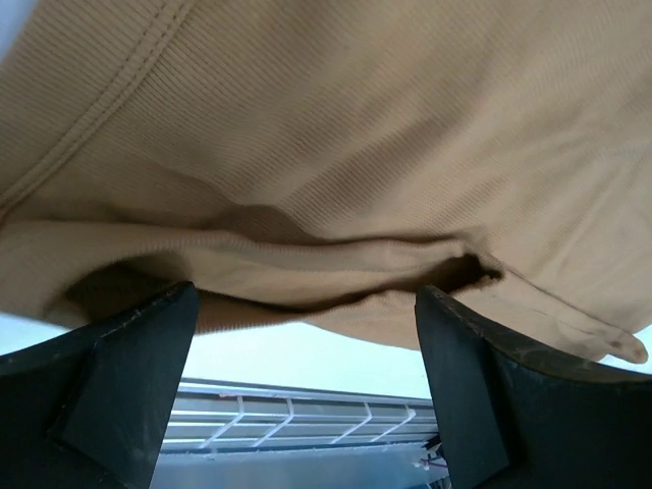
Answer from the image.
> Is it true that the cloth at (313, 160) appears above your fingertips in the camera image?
yes
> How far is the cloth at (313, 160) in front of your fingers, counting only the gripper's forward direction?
2.9 cm
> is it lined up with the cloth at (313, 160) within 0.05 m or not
yes
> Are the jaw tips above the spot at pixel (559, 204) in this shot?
no
